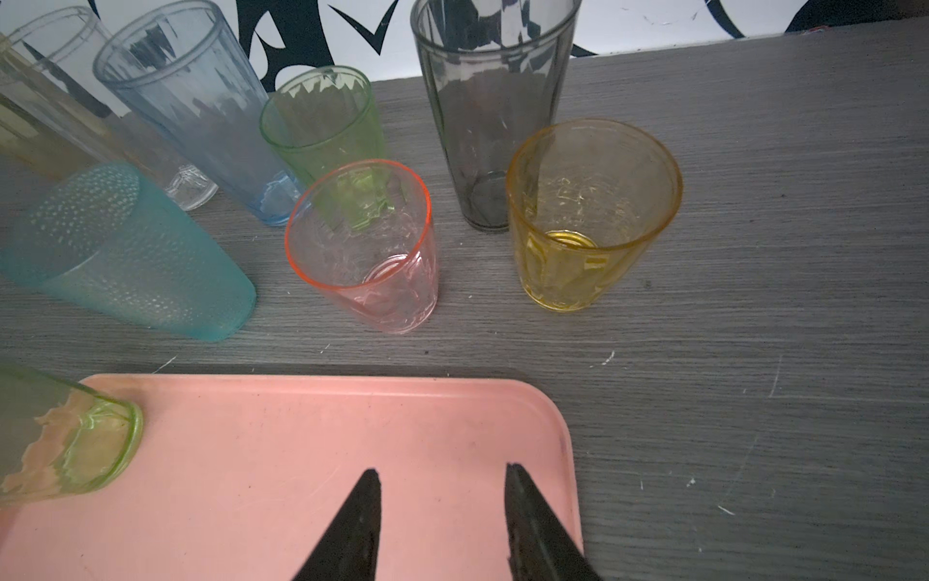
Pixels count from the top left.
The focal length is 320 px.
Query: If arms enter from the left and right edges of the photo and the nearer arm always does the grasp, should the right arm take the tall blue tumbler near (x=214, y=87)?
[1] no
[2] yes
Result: [1]
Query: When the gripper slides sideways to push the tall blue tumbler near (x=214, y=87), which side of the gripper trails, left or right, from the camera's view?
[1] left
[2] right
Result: [2]
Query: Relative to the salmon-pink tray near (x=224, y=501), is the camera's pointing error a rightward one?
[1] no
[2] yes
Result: [2]
